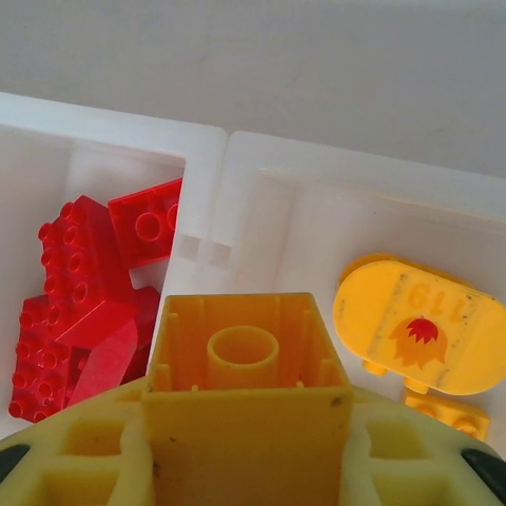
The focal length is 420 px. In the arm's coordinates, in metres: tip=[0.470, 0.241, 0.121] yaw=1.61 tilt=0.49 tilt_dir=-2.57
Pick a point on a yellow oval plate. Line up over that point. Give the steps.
Yellow oval plate: at (425, 328)
Going straight down, the gripper lands at: (300, 315)
Error right in the picture ≈ 0.048 m
Error up in the picture ≈ 0.005 m, ignoring height (the point only appears below the landing spot because of the viewpoint)
Picture right, in the arm's axes = (cos(yaw), sin(yaw)) = (cos(1.61), sin(1.61)) = (-0.039, 0.999)
Picture up, in the arm's axes = (-sin(yaw), cos(yaw)) = (-0.999, -0.039)
Move = error right × picture right + error up × picture up = 0.048 × (-0.039, 0.999) + 0.005 × (-0.999, -0.039) = (-0.007, 0.048) m
Target = tip + move = (0.470, 0.241) + (-0.007, 0.048) = (0.463, 0.289) m
Distance to move = √((-0.007)² + 0.048²) = 0.049 m
Lined up to begin with (within 0.02 m)? 0.049 ≥ 0.02, so no
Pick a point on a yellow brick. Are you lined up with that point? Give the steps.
Yellow brick: at (242, 381)
Going straight down, the gripper lands at: (300, 315)
Error right in the picture ≈ 0.004 m
Error up in the picture ≈ 0.012 m, ignoring height (the point only appears below the landing spot because of the viewpoint)
Picture right, in the arm's axes = (cos(yaw), sin(yaw)) = (cos(1.61), sin(1.61)) = (-0.039, 0.999)
Picture up, in the arm's axes = (-sin(yaw), cos(yaw)) = (-0.999, -0.039)
Move = error right × picture right + error up × picture up = 0.004 × (-0.039, 0.999) + 0.012 × (-0.999, -0.039) = (-0.012, 0.004) m
Target = tip + move = (0.470, 0.241) + (-0.012, 0.004) = (0.458, 0.245) m
Distance to move = √((-0.012)² + 0.004²) = 0.013 m
Lined up (within 0.02 m)? 0.013 < 0.02, so yes
